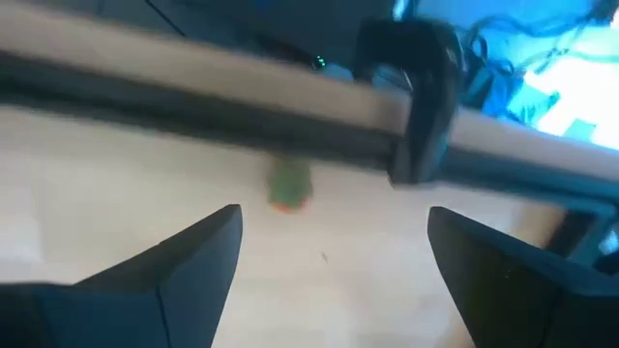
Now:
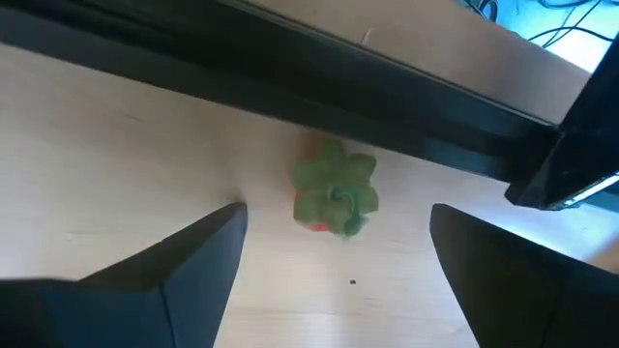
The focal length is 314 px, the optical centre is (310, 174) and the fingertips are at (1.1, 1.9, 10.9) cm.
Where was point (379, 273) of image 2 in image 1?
[341, 248]
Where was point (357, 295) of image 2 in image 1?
[330, 267]
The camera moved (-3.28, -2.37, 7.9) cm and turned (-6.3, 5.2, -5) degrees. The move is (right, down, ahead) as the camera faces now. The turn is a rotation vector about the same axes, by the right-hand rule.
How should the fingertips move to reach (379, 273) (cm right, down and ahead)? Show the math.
Match in image 1: (341, 248)
Lens distortion: small
Without the rotation = (341, 248) rotated by (6.3, -5.2, 5) degrees = (307, 213)
Disparity in x = 307 − 379 = -72 px
Pixels from centre = 307 − 310 = -3 px
Depth = (focal length × move right − pixels from centre × move ahead) ÷ disparity = (314 × (-3.28) − (-3) × 7.9) ÷ (-72) = (-1029.92 − (-23.7)) ÷ (-72) = -1006.22 ÷ (-72) = 14.0 cm
Right of the camera = (x − centre x) × depth ÷ focal length = (379 − 310) × 14.0 ÷ 314 = 3.1 cm
Down from the camera = (y − centre y) × depth ÷ focal length = (273 − 174) × 14.0 ÷ 314 = 4.4 cm
From the fingertips = (right, down, depth) − fingertips = (3.1, 4.4, 14.0) − (1.1, 1.9, 10.9) = (2.0, 2.5, 3.1) cm
Between the fingers? no
